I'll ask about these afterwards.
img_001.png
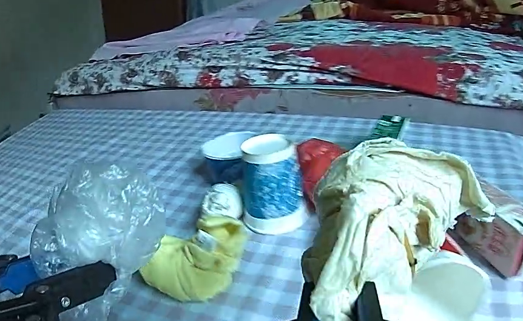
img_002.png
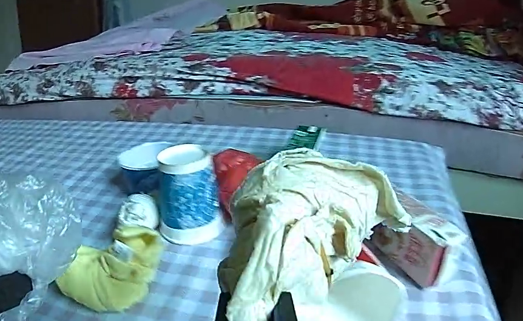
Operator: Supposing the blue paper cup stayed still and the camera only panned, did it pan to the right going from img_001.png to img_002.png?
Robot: Yes
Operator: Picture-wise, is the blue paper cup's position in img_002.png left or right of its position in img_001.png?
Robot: Left
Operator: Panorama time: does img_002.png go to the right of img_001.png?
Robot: Yes
